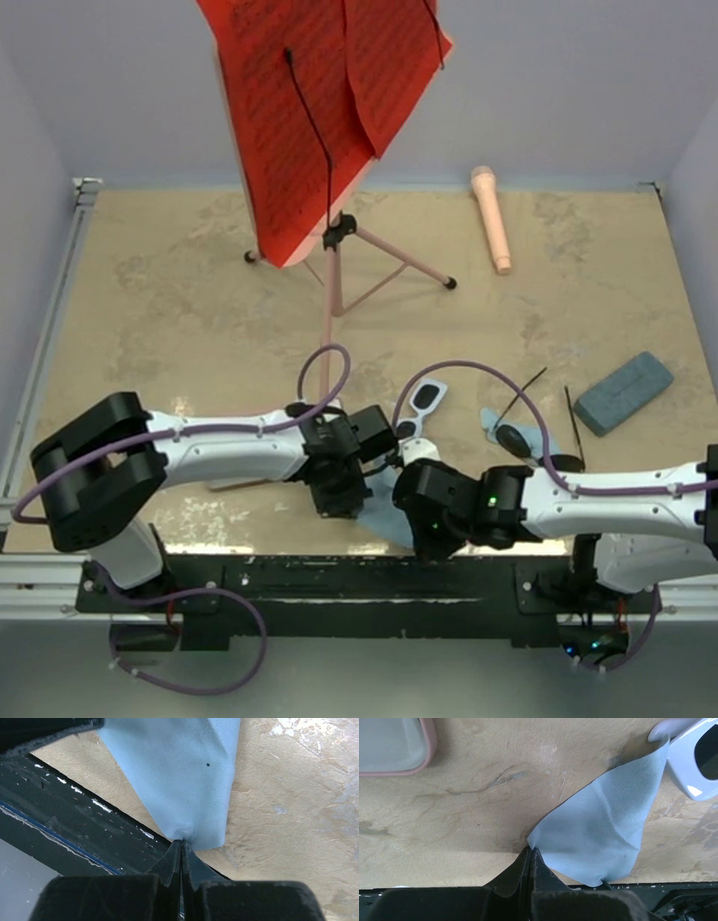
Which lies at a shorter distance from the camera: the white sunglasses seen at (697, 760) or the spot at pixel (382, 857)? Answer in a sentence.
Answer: Of the white sunglasses seen at (697, 760) and the spot at pixel (382, 857), the shallower in depth is the white sunglasses seen at (697, 760).
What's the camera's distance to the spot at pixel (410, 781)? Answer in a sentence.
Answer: From where the picture was taken, the spot at pixel (410, 781) is about 9.5 cm away.
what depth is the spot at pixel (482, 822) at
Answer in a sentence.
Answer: Judging by eye, the spot at pixel (482, 822) is 12.2 cm from the camera.
